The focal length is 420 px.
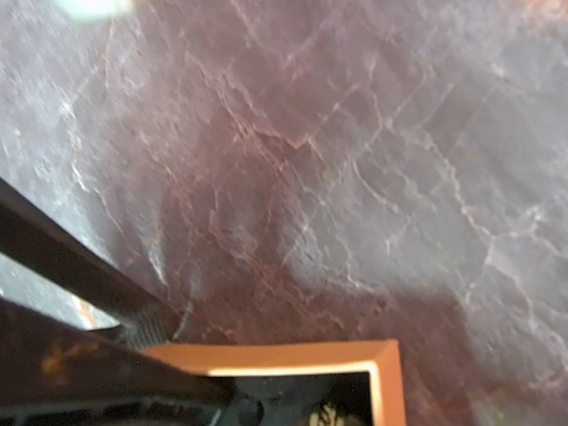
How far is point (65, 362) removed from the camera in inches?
2.78

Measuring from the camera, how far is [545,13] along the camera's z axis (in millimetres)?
102

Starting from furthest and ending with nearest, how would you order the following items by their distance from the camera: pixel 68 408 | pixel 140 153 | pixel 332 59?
pixel 140 153 → pixel 332 59 → pixel 68 408

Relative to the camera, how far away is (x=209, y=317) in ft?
0.445

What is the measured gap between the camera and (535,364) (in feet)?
0.321

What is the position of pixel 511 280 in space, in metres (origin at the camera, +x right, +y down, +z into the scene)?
(0.057, 0.016, 0.101)

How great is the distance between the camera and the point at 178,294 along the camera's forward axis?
0.141 m

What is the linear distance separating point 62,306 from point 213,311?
64 mm

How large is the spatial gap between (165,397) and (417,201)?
75 millimetres

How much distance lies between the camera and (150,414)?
9.1cm

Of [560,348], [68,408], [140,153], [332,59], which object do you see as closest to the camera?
[68,408]

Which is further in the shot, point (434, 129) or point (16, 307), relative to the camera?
point (434, 129)

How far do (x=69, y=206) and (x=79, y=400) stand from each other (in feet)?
0.359

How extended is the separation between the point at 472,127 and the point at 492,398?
0.210 ft

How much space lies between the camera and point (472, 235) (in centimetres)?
10.6

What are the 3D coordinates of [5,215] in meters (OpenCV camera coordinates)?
(-0.061, 0.000, 0.098)

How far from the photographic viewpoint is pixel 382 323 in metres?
0.113

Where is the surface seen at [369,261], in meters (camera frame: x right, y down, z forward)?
(0.024, 0.012, 0.116)

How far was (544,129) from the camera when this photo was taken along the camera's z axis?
0.100 m

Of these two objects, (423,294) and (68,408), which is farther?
(423,294)

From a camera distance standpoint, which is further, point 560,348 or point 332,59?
point 332,59

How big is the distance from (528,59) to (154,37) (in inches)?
4.74

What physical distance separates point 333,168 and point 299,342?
0.048m
